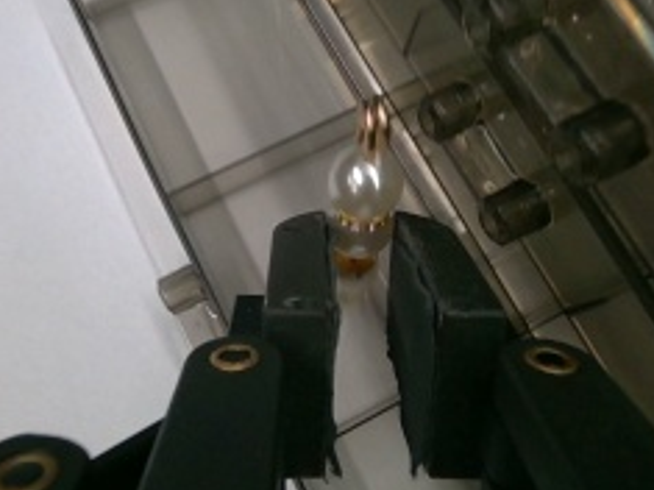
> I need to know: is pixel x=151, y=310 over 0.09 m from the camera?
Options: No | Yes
Yes
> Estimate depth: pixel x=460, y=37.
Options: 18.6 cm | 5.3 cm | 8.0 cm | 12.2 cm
12.2 cm
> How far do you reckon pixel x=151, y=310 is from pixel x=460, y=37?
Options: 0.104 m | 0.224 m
0.104 m
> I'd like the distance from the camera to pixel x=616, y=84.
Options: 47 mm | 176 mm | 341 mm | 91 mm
91 mm
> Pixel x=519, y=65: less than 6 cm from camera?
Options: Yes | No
No
